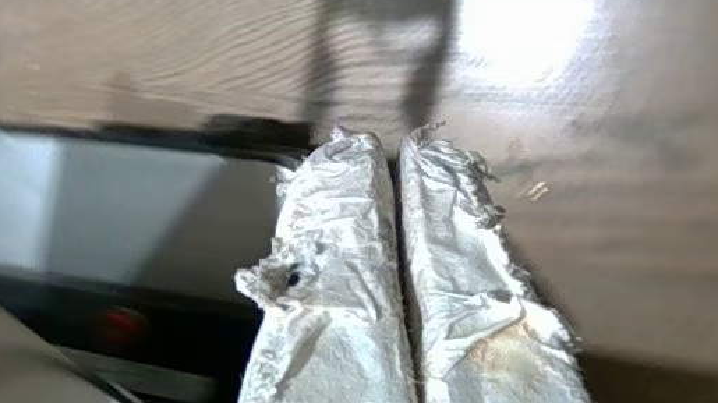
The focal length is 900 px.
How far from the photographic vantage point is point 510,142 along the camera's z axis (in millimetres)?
748

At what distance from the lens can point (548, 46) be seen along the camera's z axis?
2.385 ft

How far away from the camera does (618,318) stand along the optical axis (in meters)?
0.740

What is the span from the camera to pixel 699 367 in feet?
2.380

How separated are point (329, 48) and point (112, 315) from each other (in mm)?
318

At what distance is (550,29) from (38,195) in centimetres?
41.1

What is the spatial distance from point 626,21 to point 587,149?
103mm

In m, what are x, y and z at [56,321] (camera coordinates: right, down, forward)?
(-0.210, 0.083, 0.610)

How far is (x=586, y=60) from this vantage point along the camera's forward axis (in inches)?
28.33

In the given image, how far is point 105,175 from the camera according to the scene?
575 millimetres

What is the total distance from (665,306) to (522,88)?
208 mm

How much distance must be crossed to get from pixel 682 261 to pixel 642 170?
78 millimetres

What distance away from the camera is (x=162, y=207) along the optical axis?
56.6 cm

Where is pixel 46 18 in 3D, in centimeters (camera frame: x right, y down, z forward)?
(-31.0, -18.0, 87.7)

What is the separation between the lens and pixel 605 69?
71.6cm

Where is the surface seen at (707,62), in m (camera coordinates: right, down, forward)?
(0.261, -0.104, 0.692)

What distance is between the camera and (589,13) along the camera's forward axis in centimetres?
71.4
